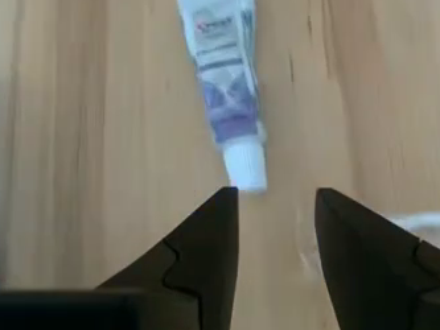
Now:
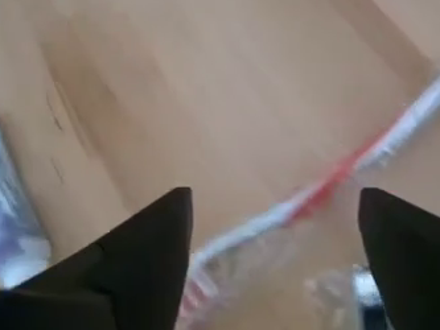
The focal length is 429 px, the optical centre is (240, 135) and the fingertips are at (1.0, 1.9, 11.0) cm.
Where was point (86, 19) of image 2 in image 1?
out of view
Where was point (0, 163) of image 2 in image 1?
[250, 37]
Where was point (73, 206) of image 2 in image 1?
[296, 110]
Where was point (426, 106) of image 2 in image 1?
out of view
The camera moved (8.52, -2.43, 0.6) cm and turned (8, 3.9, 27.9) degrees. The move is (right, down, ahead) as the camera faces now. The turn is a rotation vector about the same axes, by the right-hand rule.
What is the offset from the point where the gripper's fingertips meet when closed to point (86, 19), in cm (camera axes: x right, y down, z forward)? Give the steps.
Match in image 1: out of view, so can't triangulate
Depth ≈ 21.6 cm
Right of the camera = (x - centre x) · depth / focal length = (86 - 240) · 21.6 / 429 = -7.8 cm
Down from the camera = (y - centre y) · depth / focal length = (19 - 135) · 21.6 / 429 = -5.8 cm
Offset = (right, down, depth) - fingertips = (-7.8, -5.8, 21.6) - (1.0, 1.9, 11.0) = (-8.8, -7.7, 10.6) cm
If I closed now, would that point be between the fingertips? no
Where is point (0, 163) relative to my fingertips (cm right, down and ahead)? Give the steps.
Match in image 1: (250, 37)
Lens distortion: small
Without the rotation = (250, 37) rotated by (-8, -3.9, -27.9) degrees = (190, 109)
Shift in x = 190 - 0 = 190 px
Pixels from centre = 190 - 240 = -50 px
Depth = (focal length · move right - pixels from centre · move ahead) / shift = (429 · 8.52 - (-50) · 0.6) / 190 = (3655.08 - (-30)) / 190 = 3685.08 / 190 = 19.4 cm
Right of the camera = (x - centre x) · depth / focal length = (0 - 240) · 19.4 / 429 = -10.9 cm
Down from the camera = (y - centre y) · depth / focal length = (163 - 135) · 19.4 / 429 = 1.3 cm
Offset = (right, down, depth) - fingertips = (-10.9, 1.3, 19.4) - (1.0, 1.9, 11.0) = (-11.9, -0.6, 8.4) cm
If I closed now, would that point be between the fingertips? no
